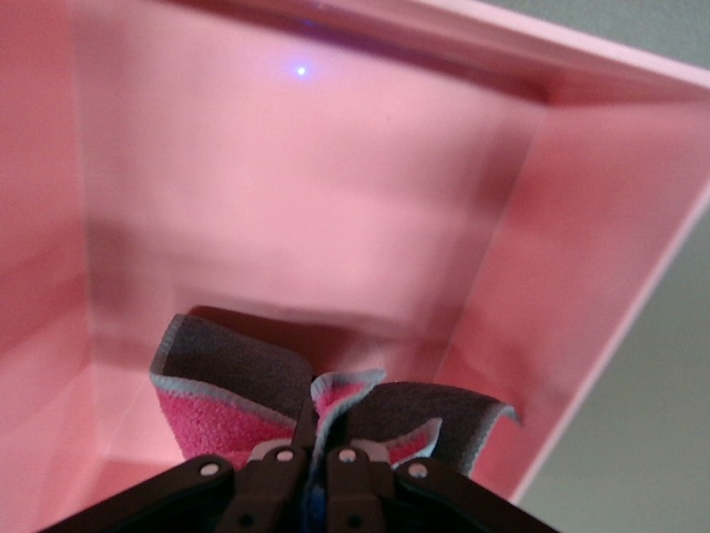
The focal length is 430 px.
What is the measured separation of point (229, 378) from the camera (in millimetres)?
202

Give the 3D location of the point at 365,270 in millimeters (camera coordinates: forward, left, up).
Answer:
(249, -4, -1)

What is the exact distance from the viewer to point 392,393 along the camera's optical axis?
172mm

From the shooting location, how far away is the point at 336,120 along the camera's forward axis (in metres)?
0.208

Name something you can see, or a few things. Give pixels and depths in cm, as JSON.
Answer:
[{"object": "cloth", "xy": [217, 411], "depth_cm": 17.8}, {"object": "bin", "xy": [621, 199], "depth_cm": 15.8}]

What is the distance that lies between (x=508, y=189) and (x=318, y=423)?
0.532ft

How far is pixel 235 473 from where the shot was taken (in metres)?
0.115

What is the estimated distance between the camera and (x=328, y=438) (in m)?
0.129

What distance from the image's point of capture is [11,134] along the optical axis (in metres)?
0.162

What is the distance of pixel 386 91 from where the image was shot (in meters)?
0.203

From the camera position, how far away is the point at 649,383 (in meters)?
0.314

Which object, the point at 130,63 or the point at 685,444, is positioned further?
the point at 685,444

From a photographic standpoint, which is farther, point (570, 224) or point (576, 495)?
point (576, 495)

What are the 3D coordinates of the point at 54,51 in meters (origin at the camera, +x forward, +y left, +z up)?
(0.175, 0.124, 0.089)

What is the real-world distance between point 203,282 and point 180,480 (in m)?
0.151

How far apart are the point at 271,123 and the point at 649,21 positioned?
183mm

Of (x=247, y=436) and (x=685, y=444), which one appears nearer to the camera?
(x=247, y=436)

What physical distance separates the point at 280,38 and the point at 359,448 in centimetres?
17.1
